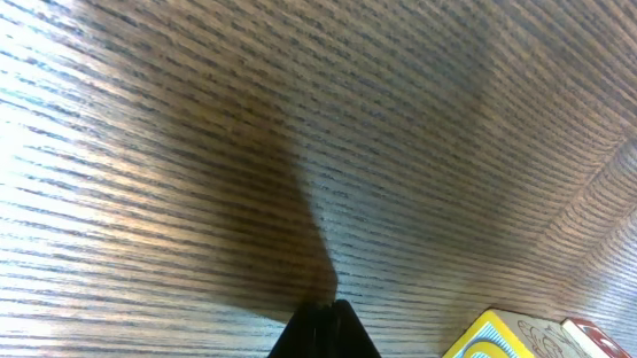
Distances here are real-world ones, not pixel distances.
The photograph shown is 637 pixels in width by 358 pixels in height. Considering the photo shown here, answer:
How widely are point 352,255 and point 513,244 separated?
0.056 meters

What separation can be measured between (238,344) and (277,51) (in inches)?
2.89

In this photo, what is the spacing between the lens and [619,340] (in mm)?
192

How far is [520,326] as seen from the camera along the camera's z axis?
127 millimetres

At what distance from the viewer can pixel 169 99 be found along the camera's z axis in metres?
0.060

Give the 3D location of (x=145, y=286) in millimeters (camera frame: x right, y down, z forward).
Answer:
(-36, 22, 77)

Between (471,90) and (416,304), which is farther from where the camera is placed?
(416,304)

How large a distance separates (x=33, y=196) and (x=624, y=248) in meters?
0.183

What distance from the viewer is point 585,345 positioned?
14.3 centimetres

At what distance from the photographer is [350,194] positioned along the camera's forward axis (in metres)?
0.082

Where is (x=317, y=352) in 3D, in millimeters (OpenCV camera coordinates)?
(0, 36, 77)

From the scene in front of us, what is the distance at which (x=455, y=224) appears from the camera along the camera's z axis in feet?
0.323

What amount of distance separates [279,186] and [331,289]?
36 mm

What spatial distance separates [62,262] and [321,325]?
0.054 m

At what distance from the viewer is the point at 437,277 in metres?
0.108

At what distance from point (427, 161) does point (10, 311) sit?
0.089m

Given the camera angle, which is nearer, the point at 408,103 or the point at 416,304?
the point at 408,103

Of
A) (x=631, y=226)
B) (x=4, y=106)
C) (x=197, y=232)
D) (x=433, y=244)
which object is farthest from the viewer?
(x=631, y=226)

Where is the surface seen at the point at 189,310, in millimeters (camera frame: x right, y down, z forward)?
(-29, 30, 84)

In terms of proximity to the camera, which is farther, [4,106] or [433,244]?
[433,244]

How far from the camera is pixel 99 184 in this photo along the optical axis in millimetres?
63

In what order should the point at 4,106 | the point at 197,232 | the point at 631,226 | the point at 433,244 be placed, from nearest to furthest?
the point at 4,106 < the point at 197,232 < the point at 433,244 < the point at 631,226

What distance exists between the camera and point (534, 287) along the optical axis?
0.131 metres
